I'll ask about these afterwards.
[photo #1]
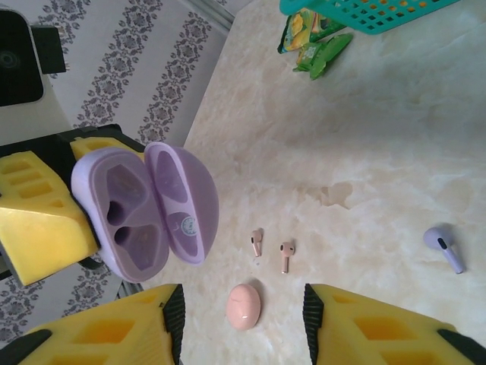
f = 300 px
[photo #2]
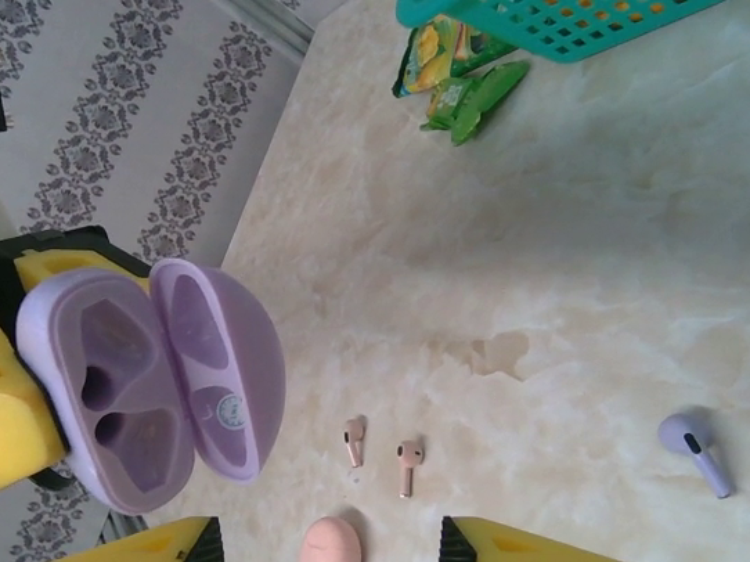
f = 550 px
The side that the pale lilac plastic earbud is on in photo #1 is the right.
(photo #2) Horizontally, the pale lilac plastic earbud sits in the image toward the right.
